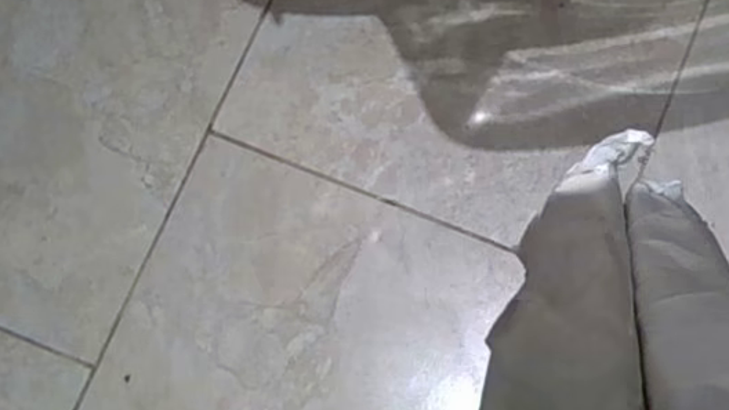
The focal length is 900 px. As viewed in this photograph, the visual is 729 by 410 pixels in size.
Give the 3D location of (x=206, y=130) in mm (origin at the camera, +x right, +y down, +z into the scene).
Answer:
(-122, -59, 765)

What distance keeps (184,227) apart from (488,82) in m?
0.267

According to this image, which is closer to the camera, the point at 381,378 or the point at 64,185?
the point at 381,378

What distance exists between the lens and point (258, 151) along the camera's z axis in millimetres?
754

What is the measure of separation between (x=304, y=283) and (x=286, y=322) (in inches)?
1.29

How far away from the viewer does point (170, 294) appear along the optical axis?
0.741 m

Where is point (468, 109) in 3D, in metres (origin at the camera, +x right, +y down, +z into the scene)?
(0.085, -0.076, 0.730)

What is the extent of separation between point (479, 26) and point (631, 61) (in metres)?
0.128

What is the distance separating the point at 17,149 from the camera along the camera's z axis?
79.0cm

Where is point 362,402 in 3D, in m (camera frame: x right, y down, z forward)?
(0.000, 0.151, 0.695)

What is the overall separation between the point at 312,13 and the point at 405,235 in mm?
203

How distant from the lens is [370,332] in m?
0.706

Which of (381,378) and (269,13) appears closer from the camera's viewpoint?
(381,378)

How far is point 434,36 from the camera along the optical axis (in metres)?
0.749

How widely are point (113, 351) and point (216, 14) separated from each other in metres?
0.283

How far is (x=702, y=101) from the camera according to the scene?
27.43 inches

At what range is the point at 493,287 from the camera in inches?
27.36

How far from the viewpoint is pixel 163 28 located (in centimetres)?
79.2

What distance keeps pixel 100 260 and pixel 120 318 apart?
0.163 ft

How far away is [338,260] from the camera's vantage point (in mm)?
723
